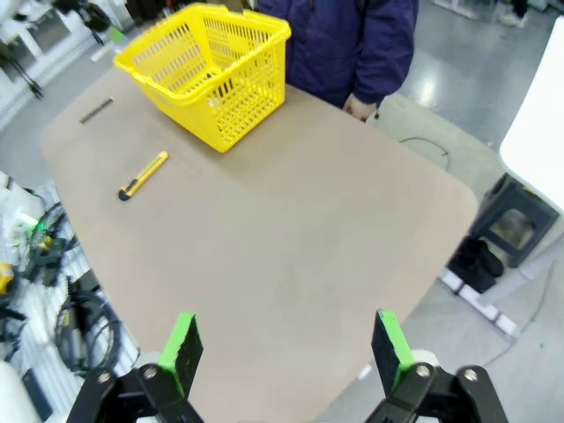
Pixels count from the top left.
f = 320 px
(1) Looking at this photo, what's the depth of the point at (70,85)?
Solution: Approximately 112.0in
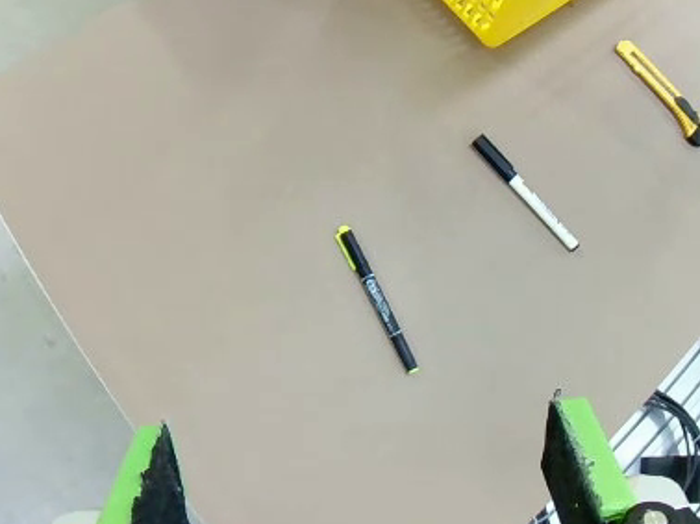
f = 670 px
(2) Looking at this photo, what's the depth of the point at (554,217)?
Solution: Approximately 23.6in
